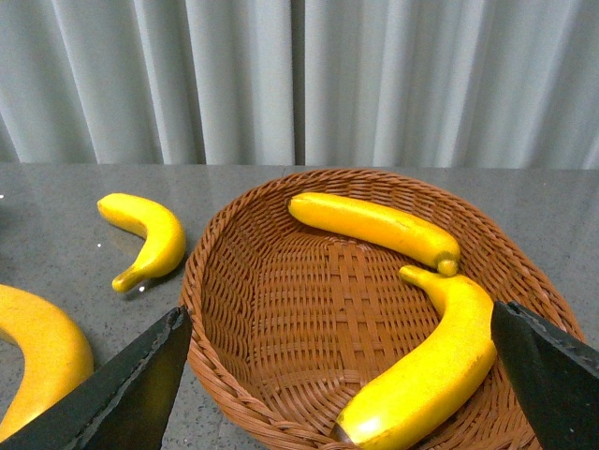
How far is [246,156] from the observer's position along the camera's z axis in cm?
67.7

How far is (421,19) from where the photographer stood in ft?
1.772

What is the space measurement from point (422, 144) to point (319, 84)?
214 millimetres

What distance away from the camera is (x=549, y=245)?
1.389ft

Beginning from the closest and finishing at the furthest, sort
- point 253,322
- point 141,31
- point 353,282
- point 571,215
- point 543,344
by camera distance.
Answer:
point 543,344, point 253,322, point 353,282, point 571,215, point 141,31

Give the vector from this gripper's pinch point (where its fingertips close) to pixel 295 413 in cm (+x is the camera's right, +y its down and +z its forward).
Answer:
(-1.1, 9.3, 13.3)

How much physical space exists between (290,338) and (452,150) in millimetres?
483

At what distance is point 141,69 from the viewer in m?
0.606

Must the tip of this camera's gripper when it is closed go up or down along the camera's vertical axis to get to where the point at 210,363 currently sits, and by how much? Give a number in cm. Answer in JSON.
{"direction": "down", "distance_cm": 4.9}

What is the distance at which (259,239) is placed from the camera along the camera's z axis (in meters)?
0.377

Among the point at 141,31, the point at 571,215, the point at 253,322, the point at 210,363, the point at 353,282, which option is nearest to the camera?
the point at 210,363

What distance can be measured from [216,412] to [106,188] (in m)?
0.433

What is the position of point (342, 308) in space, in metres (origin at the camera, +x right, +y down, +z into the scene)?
(0.035, 0.067, 0.314)

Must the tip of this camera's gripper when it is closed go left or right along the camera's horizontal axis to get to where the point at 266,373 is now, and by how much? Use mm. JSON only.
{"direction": "left", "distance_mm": 31}

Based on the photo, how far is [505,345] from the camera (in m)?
0.099

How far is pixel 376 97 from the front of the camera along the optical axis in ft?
1.974

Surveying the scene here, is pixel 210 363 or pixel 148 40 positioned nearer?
pixel 210 363

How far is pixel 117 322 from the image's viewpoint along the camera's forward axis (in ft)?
1.029

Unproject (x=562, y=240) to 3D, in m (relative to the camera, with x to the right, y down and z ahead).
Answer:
(0.306, 0.013, 0.431)

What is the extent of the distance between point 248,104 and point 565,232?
493mm

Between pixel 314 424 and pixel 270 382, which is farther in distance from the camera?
pixel 270 382

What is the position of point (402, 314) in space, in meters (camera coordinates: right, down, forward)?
(0.085, 0.070, 0.307)

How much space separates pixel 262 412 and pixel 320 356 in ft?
0.340

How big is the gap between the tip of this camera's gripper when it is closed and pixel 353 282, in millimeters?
248

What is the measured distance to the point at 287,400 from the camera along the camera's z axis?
241 mm

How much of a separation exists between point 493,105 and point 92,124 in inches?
26.14

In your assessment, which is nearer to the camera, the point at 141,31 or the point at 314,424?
the point at 314,424
